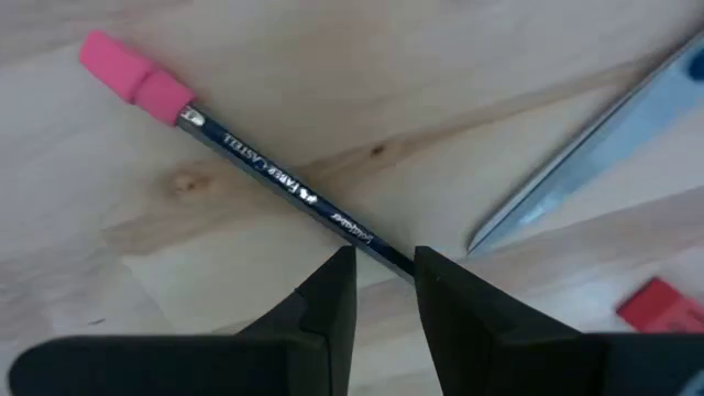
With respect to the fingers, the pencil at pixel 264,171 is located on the left.
